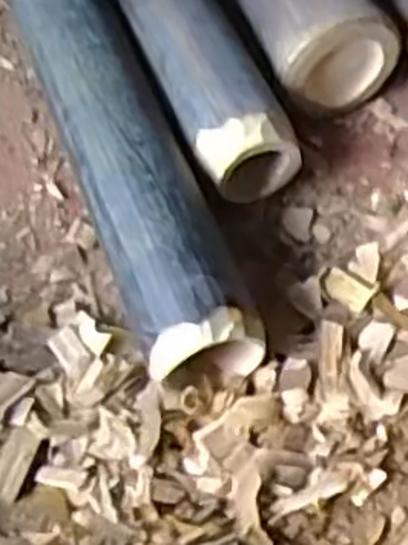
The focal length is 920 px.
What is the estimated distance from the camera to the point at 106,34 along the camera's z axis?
535 millimetres

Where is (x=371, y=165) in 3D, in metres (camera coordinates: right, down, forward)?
(0.101, -0.065, 0.545)

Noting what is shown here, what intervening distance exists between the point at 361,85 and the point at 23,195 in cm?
21.4

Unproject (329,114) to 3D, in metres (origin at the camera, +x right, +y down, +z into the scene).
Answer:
(0.078, -0.099, 0.567)

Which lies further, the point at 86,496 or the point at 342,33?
the point at 342,33

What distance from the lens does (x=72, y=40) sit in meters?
0.53

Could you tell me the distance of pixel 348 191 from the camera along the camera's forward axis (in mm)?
540

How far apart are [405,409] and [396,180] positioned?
148 mm

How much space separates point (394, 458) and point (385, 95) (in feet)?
0.77

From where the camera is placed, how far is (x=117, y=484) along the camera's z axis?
451 mm

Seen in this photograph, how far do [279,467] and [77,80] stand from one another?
23.8 centimetres

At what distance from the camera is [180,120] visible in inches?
20.43

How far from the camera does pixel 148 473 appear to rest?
448 millimetres

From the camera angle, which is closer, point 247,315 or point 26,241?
point 247,315

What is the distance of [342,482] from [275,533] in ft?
0.14

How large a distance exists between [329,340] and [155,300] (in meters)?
0.09

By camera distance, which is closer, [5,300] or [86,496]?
[86,496]

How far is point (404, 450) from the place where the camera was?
0.46 m

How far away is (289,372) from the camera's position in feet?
1.50

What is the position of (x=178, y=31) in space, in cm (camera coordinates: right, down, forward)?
(-1.4, -13.9, 52.9)

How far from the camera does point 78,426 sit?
1.517 ft
